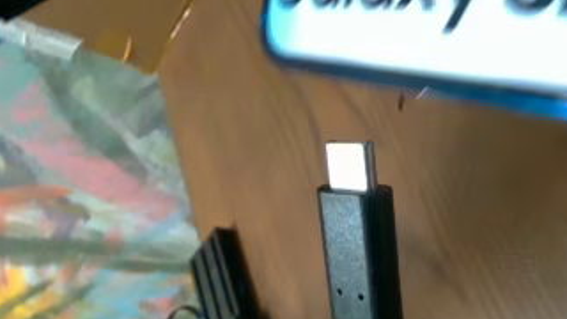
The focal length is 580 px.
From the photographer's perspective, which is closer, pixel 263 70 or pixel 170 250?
pixel 263 70

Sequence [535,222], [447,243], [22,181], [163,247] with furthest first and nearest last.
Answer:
[163,247] → [22,181] → [447,243] → [535,222]

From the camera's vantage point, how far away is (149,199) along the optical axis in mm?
1118

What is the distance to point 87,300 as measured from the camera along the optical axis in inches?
50.58

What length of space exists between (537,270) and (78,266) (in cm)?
104.9

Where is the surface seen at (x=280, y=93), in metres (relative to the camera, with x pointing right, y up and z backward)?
(0.000, 0.067, -0.593)

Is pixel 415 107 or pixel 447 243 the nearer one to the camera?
pixel 447 243

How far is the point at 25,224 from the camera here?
42.34 inches

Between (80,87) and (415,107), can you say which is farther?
(80,87)

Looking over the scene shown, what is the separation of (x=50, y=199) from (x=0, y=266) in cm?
19.9

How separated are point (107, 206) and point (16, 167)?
0.175 meters

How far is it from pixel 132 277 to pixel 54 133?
0.437 metres

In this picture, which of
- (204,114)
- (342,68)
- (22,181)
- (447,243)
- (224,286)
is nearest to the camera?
(342,68)

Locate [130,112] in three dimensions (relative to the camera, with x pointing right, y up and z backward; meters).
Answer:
(-0.239, 0.074, -0.963)

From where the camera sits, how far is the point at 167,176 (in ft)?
3.575

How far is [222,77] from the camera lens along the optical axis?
700mm

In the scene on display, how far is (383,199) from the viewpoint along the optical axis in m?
0.088

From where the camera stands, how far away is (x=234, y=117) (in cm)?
65.6

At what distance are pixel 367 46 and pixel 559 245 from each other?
11.54 inches

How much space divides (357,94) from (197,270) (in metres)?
0.254

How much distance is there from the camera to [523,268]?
333 mm

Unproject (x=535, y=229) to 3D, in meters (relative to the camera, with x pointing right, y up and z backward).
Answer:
(0.154, -0.042, -0.332)

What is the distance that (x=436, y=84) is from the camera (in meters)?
0.066
